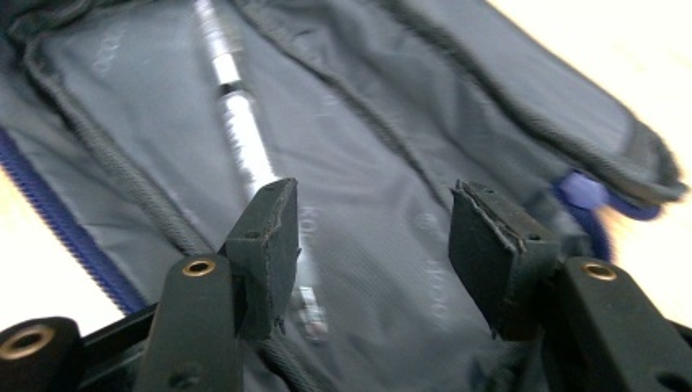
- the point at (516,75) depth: 14.2 centimeters
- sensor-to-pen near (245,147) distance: 13.5 centimeters
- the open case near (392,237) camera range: 13.4 centimeters
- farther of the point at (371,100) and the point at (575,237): the point at (371,100)
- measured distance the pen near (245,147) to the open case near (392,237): 6.5 centimeters
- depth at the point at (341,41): 15.6 centimeters
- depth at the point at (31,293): 11.1 centimeters
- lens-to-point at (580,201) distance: 12.3 centimeters
